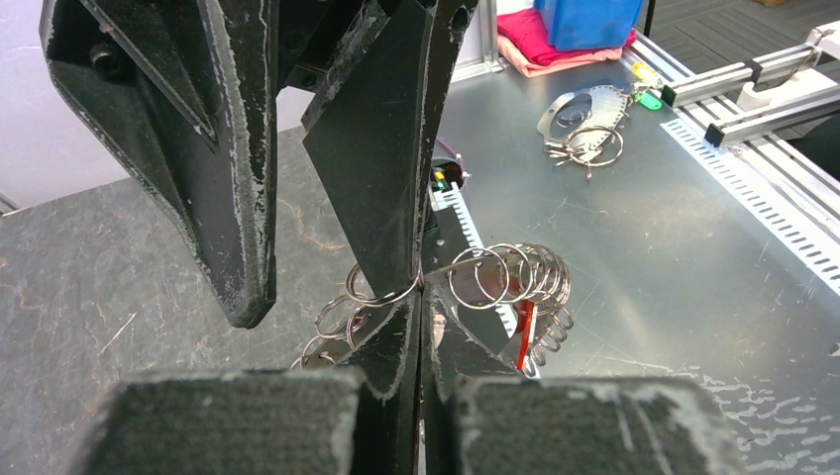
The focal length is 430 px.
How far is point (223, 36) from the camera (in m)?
0.07
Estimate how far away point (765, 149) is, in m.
0.61
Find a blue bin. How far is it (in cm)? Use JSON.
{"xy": [587, 24], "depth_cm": 75.7}
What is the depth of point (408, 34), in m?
0.11
